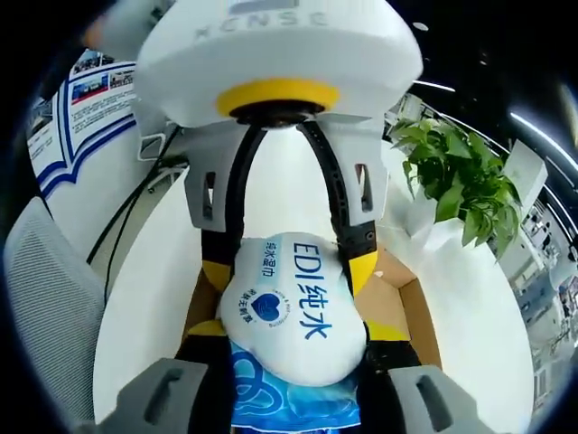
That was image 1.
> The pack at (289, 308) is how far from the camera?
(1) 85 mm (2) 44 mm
1
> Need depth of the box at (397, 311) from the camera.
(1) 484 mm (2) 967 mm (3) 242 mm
3
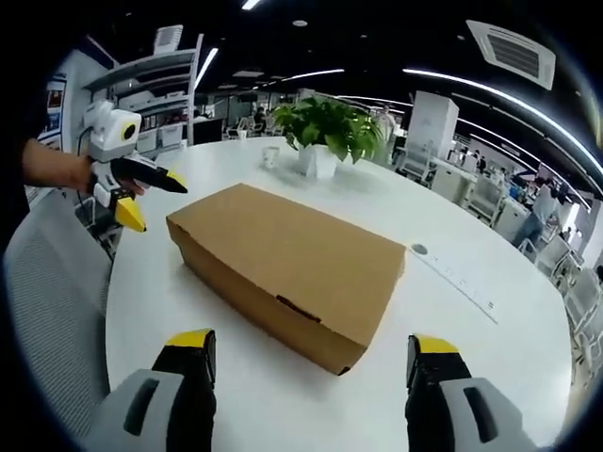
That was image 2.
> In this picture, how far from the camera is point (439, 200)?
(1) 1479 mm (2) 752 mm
2
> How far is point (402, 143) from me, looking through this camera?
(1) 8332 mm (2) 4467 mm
2
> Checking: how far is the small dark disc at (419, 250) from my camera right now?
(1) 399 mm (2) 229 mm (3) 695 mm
1
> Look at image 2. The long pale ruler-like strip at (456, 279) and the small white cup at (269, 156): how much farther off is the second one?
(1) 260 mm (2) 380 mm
2
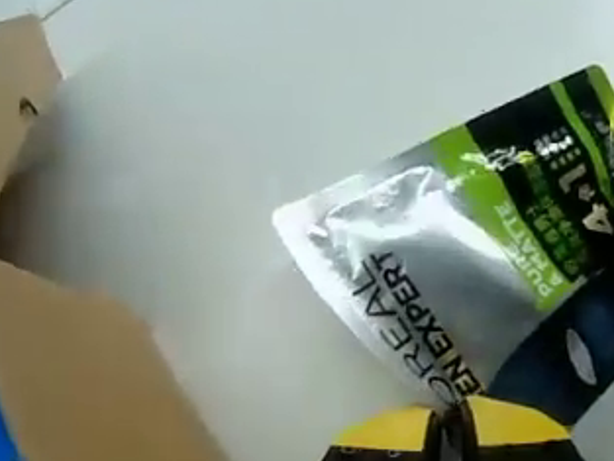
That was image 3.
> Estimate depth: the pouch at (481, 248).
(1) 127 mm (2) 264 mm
1
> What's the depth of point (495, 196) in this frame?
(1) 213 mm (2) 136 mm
2
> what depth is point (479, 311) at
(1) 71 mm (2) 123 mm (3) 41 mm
2
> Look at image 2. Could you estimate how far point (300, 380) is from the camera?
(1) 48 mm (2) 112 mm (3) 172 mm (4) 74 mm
3
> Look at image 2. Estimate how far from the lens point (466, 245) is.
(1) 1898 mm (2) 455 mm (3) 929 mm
2
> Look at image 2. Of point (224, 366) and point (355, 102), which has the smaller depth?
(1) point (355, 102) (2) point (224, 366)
2
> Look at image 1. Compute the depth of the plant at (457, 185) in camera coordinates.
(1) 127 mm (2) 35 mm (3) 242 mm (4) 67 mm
3
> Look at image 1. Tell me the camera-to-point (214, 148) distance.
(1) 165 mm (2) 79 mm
2
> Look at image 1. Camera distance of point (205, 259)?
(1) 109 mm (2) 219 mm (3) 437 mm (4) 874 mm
1
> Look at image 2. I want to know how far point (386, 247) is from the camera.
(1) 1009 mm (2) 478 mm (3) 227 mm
3
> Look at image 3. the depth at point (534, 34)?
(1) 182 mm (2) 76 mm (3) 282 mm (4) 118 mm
1
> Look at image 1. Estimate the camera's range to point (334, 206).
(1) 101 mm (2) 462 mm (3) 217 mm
1
